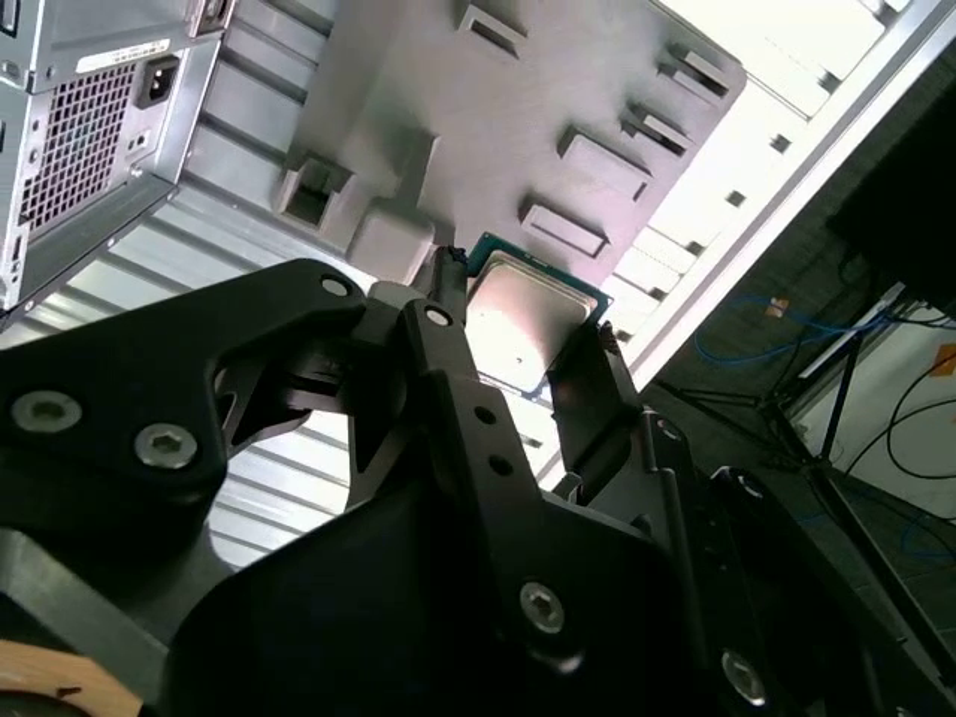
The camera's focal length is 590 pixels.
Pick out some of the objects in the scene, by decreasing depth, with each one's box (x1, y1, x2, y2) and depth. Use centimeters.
- blue cable: [693, 296, 893, 366]; 142.4 cm
- black tripod stand: [654, 333, 953, 665]; 118.0 cm
- silver metal computer case: [0, 0, 235, 317]; 25.5 cm

